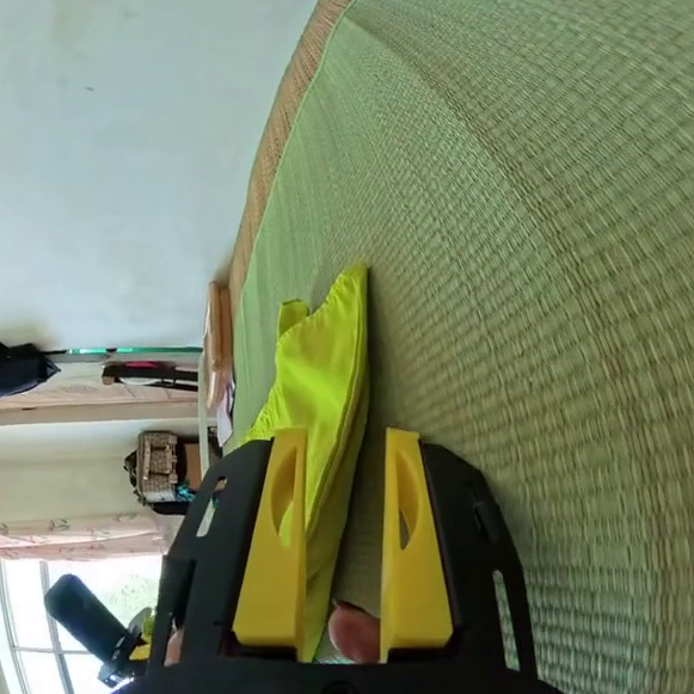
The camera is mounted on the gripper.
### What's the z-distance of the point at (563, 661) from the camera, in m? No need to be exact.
Close to 0.08 m.

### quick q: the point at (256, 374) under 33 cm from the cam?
no

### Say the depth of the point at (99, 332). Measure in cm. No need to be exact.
Somewhere near 140 cm.

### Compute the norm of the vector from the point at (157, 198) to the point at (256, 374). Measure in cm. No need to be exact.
69 cm

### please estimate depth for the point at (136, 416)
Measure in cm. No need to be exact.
Somewhere near 236 cm.

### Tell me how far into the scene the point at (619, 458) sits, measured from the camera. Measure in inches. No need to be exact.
3 in, roughly.

